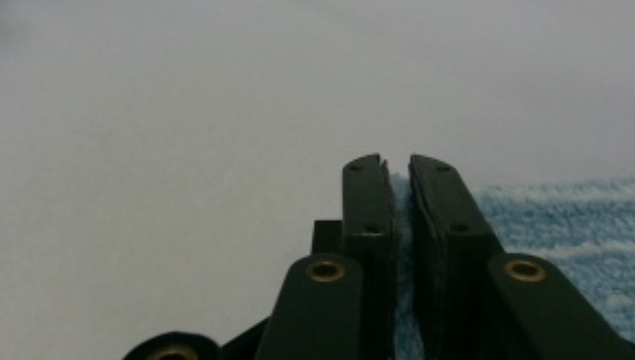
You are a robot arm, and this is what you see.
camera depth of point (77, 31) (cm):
27
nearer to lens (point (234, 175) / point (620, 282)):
point (620, 282)
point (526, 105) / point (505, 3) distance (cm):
6
